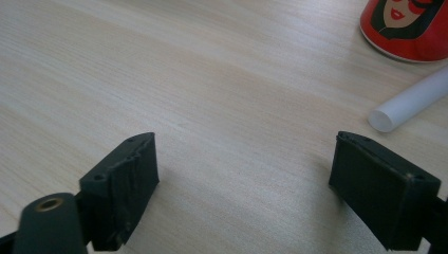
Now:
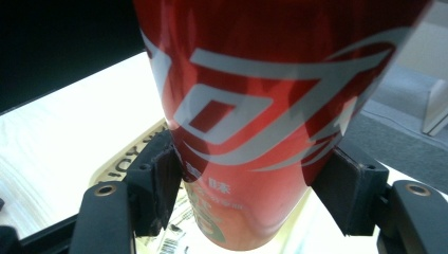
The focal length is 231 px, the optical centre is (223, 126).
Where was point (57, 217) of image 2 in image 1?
out of view
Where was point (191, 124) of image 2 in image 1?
moved
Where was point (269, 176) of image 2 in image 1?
moved
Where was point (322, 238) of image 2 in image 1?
out of view
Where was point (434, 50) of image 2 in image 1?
out of view
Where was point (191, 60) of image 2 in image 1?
moved
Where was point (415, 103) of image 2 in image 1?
out of view
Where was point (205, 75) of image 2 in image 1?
moved
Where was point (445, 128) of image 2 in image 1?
out of view
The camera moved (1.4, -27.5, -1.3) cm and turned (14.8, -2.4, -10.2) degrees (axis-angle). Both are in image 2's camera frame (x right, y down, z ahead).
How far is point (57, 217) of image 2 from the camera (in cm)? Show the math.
In image 1: out of view, so can't triangulate
Estimated depth ≈ 29.3 cm
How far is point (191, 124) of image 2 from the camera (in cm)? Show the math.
In image 1: it moved, so can't triangulate
Estimated depth ≈ 5.5 cm
